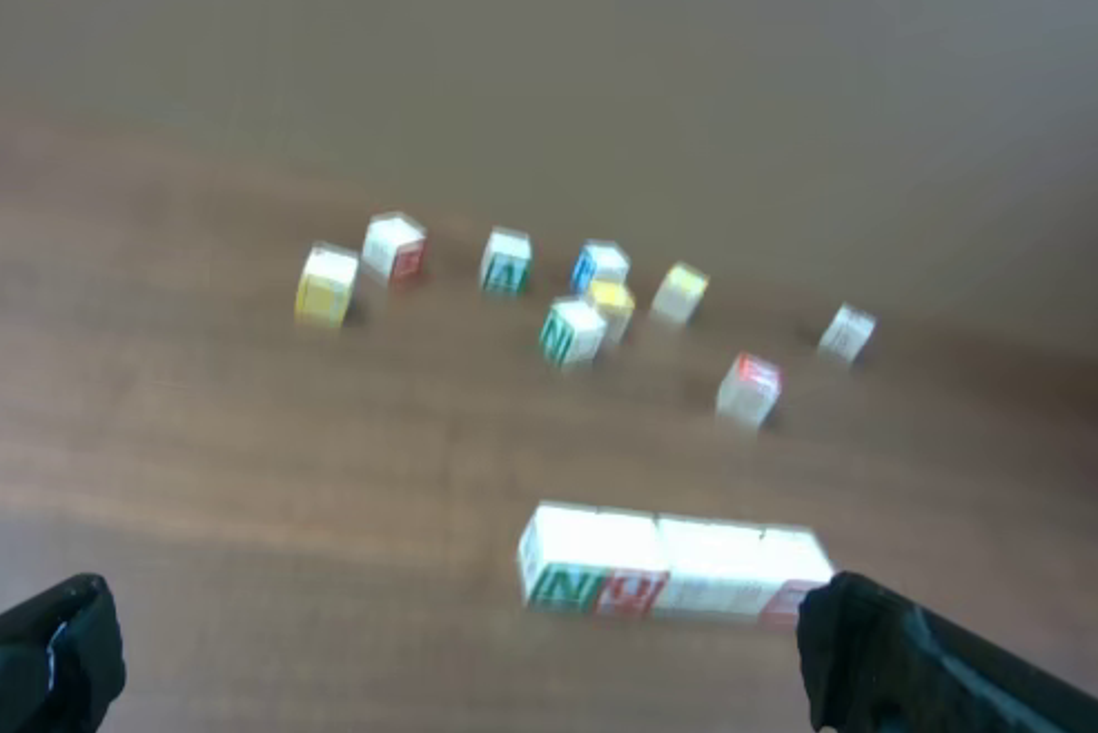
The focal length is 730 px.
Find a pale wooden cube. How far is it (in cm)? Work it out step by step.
Position in the image: (330, 266)
Edge pixels: (317, 321), (336, 247)
Span in pixels = √((336 - 317)² + (321 - 247)²) = 76 px
Real span ≈ 4.7 cm
Distance = focal length · real span / span in pixels = 730 · 4.7 / 76 = 45.1 cm
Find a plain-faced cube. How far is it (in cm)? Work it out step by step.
Position in the image: (573, 330)
Edge pixels: (559, 363), (585, 304)
Span in pixels = √((585 - 559)² + (363 - 304)²) = 64 px
Real span ≈ 4.3 cm
Distance = focal length · real span / span in pixels = 730 · 4.3 / 64 = 49.0 cm
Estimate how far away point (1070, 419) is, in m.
0.650
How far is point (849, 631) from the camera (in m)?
0.089
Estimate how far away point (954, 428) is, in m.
0.568
